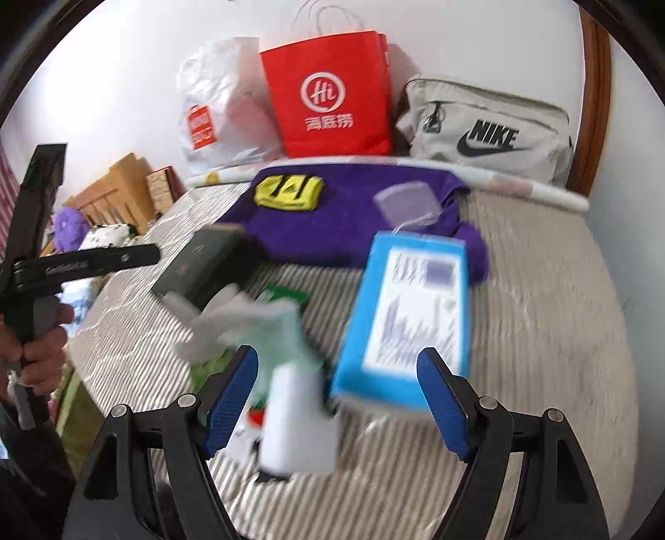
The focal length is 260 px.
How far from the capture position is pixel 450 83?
0.317m

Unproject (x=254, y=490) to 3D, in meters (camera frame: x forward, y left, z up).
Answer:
(0.156, 0.071, -0.177)

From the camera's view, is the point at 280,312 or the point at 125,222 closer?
the point at 280,312

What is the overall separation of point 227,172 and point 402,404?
0.553 meters

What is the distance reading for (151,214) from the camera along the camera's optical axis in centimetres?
83.3

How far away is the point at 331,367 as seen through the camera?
224 millimetres

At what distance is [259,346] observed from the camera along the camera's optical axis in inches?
8.18

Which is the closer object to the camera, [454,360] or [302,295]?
[454,360]

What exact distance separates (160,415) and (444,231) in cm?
30.5

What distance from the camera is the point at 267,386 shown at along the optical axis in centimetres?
19.3

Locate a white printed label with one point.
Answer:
(411,316)

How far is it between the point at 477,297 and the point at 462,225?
8.3cm

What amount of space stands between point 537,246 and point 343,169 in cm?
33.4

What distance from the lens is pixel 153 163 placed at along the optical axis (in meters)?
0.737

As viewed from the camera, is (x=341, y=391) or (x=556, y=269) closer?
(x=341, y=391)

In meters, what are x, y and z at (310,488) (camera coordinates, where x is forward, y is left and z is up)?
(0.156, 0.022, -0.166)

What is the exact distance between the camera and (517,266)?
0.874 feet

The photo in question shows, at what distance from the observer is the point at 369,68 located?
12.96 inches
